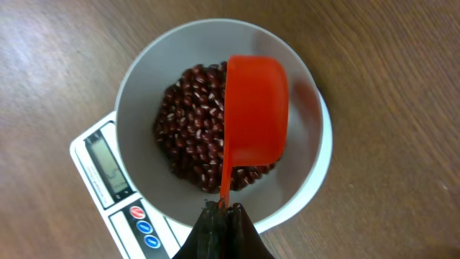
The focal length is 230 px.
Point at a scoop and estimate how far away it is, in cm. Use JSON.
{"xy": [256, 88], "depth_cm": 11.2}
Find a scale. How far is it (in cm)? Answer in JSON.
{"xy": [149, 237], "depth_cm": 20.8}
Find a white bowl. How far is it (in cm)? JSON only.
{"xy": [202, 42], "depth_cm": 14.6}
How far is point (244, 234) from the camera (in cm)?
6.5
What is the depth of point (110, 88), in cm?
23.5
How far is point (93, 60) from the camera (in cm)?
23.7
